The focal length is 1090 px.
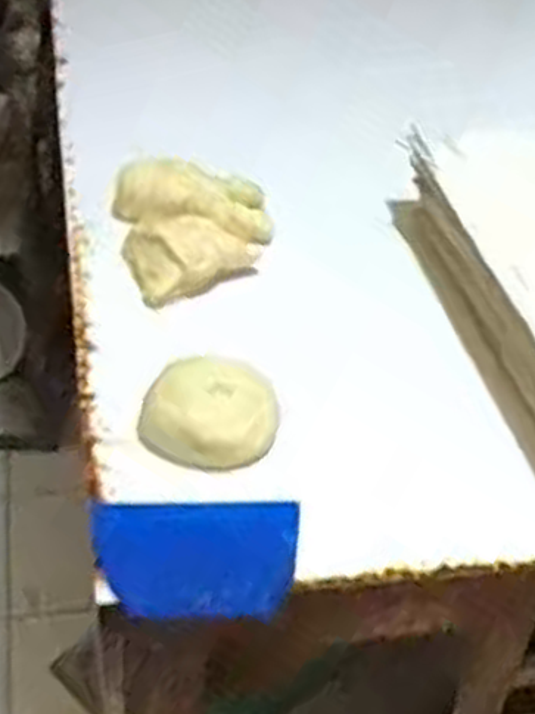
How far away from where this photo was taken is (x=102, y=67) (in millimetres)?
1601

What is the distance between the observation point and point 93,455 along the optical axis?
0.945m

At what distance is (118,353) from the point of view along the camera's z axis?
3.521ft

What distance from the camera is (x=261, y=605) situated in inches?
33.04

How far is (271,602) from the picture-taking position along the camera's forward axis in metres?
0.838

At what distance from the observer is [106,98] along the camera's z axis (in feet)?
5.120
